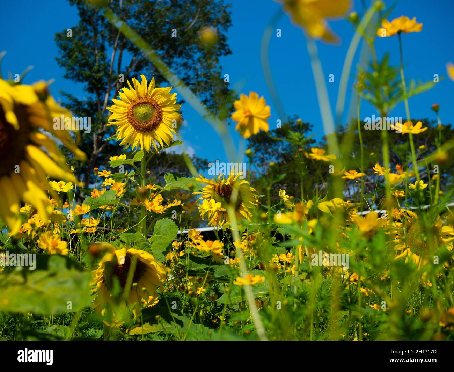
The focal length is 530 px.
1. Next: depth of the large sunflower head at (120, 274) minus depth of the orange-centered yellow flower at (251, 114). (in centimeters) Tell me briefly.
Roughly 17.4 cm farther from the camera.
2. How far does the surface at (50, 299) lie from the point of view of this shot (centimeters)? Tell me briefly.
62.9 cm from the camera.
3. Say how far the orange-centered yellow flower at (251, 114) is from the large sunflower head at (120, 274). (in centimeters) Tell me briefly.
About 38.4 cm, straight-line.
4. Which of these two is further from the camera: the surface at (258, 104), the surface at (127, 108)? Tell me briefly.
the surface at (127, 108)
5. depth of the surface at (375, 86)
(in centimeters) Tell me briefly.
The camera is 71.1 cm from the surface at (375, 86).
6. Next, the distance between the surface at (50, 299) and the surface at (127, 108). (in centimeters) Tell me briefly.
Straight line: 81.2 cm.
